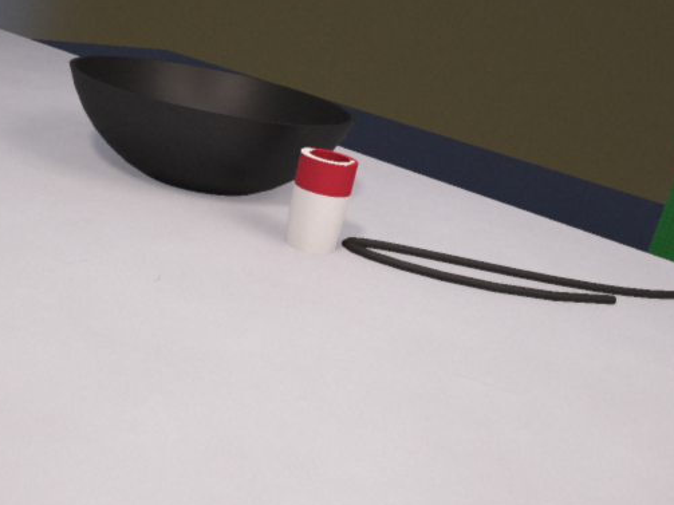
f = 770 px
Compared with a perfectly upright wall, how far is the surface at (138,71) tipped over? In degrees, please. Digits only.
20
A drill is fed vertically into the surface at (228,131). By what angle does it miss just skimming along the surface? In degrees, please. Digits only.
20
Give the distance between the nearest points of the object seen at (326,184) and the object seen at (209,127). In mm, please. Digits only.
17
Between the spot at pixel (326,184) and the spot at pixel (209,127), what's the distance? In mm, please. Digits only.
74
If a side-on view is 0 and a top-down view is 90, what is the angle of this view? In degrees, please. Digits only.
18
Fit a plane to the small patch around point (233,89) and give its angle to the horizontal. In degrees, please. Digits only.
68
